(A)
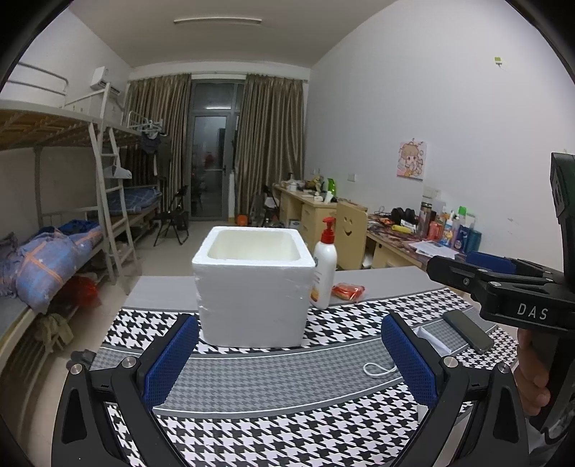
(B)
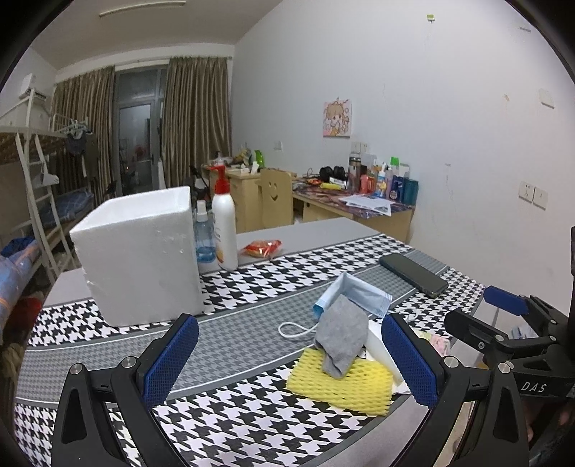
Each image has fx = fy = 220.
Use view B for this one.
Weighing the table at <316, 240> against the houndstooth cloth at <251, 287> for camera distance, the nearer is the houndstooth cloth.
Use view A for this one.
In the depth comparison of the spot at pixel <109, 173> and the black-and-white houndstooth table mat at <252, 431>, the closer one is the black-and-white houndstooth table mat at <252, 431>.
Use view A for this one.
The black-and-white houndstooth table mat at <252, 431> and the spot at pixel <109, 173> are two hundred fifteen centimetres apart.
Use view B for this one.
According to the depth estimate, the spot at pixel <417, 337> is eight centimetres from the camera.
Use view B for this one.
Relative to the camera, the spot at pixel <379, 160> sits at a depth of one hundred twenty-six centimetres.
